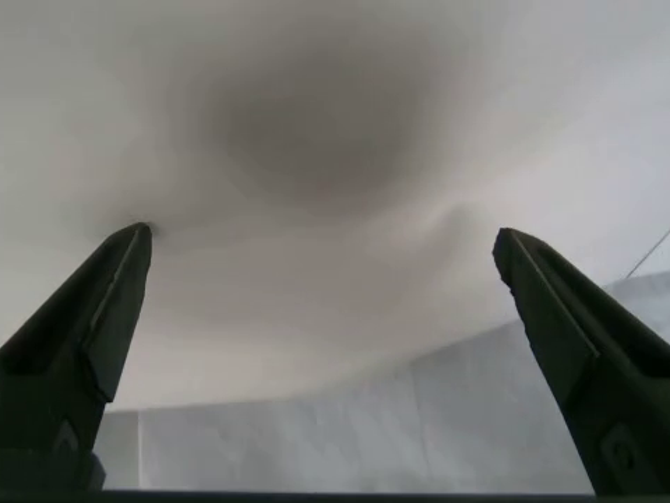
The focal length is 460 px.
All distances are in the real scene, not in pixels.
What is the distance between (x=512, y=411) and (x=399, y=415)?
0.16 meters

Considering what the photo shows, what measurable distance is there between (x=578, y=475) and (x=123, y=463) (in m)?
0.74

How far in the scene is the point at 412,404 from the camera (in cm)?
71.2

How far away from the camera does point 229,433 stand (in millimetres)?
823

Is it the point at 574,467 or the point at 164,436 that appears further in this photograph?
the point at 164,436

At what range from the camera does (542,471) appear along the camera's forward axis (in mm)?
625

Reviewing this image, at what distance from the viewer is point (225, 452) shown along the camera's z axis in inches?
32.19

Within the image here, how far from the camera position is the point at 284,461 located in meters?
0.77

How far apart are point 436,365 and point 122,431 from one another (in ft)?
1.94

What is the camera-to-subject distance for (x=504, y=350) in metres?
0.68

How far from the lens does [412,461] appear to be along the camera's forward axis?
2.265ft

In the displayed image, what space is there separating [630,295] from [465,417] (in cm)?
27.2

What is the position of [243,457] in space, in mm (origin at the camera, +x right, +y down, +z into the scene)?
(-163, 365, 802)

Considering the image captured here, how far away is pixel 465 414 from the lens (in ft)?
2.23

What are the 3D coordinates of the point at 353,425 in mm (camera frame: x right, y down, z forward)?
(29, 278, 740)

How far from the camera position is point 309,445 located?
2.491 feet

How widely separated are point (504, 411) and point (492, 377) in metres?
0.05

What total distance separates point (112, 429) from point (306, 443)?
0.37 meters

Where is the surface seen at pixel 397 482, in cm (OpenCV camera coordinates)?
(9.1, 34.4, 69.3)
